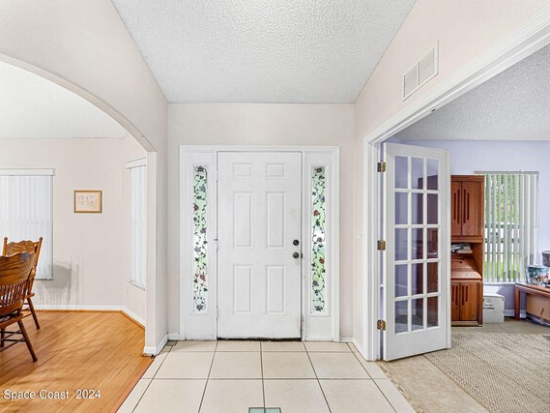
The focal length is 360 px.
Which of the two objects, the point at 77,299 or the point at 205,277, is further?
the point at 77,299

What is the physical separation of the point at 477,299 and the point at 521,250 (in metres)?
1.22

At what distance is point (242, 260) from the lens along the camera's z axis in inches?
158

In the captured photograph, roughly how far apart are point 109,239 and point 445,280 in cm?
438

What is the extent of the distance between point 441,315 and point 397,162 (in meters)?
1.67

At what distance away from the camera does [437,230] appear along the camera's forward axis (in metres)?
3.73

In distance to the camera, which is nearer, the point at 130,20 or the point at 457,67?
the point at 457,67

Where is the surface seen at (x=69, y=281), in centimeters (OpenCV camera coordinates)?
(-298, 109, 516)

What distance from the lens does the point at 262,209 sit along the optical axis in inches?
157

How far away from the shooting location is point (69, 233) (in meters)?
5.17

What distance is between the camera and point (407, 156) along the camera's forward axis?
359 centimetres

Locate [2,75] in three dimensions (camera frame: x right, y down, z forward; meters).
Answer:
(-2.50, -1.20, 3.27)

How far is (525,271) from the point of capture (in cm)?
514

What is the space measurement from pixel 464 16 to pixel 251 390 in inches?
116

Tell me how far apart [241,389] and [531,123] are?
14.7 feet

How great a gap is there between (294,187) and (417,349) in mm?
2087

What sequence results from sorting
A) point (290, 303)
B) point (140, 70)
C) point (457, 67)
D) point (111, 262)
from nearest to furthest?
point (457, 67), point (140, 70), point (290, 303), point (111, 262)

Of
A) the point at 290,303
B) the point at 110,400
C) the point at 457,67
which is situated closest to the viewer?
the point at 457,67

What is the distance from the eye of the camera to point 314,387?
297 cm

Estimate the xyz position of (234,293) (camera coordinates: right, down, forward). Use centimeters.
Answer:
(-45, 97, 400)

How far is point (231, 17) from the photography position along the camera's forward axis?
9.00ft

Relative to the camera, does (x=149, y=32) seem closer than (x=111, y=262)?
Yes

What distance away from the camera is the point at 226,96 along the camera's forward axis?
12.6ft
